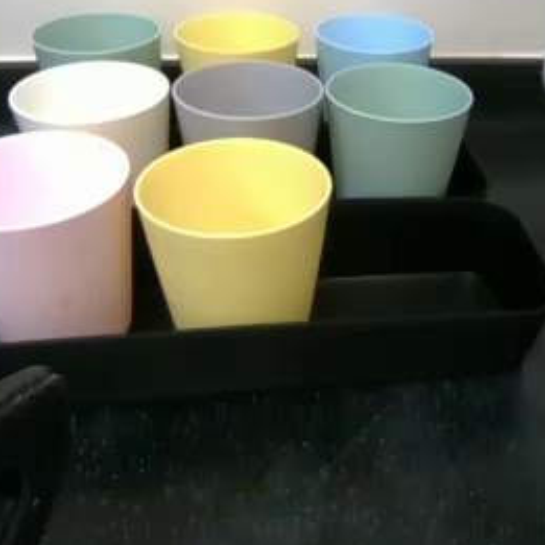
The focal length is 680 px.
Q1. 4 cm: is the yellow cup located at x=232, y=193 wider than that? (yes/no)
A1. yes

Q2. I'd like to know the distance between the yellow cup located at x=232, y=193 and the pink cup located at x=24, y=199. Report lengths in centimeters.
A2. roughly 8.7 cm

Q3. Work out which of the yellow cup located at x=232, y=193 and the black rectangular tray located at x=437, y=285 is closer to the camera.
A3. the yellow cup

